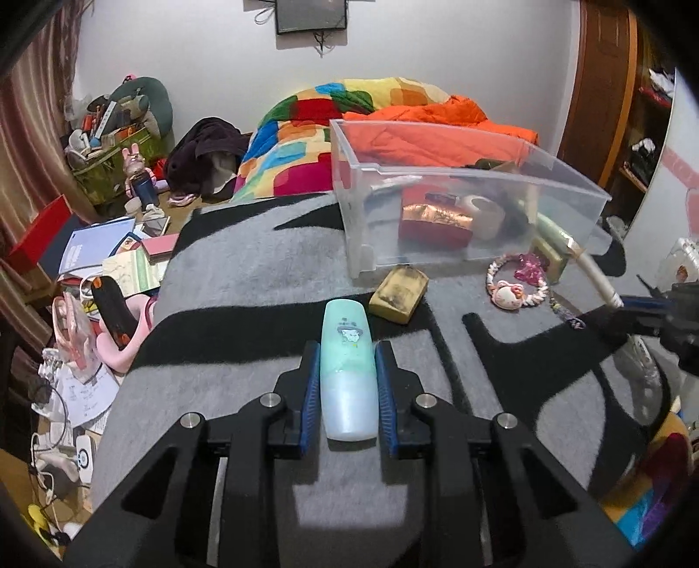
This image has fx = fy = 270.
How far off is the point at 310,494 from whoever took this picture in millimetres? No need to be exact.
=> 83
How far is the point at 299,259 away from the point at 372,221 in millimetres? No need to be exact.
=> 60
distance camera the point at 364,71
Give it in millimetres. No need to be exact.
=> 1285
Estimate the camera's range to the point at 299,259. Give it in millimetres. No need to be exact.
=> 184
